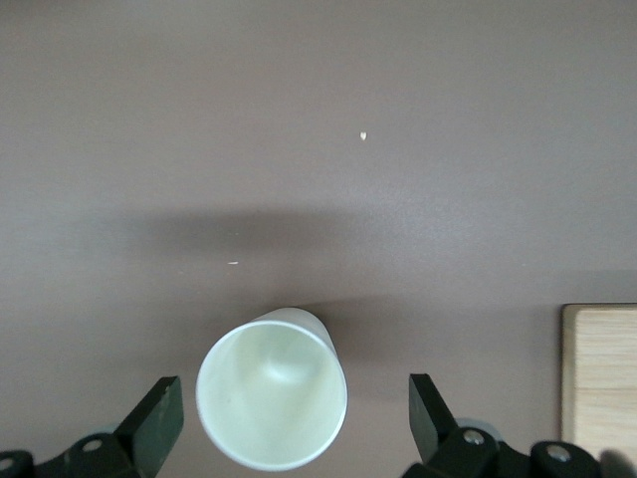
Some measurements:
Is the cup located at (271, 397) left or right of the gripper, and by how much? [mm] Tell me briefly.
Maybe 20 mm left.
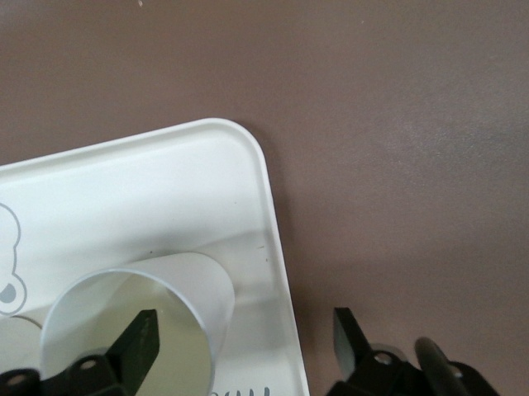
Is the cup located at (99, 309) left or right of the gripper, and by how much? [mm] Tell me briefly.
Maybe 78 mm left.
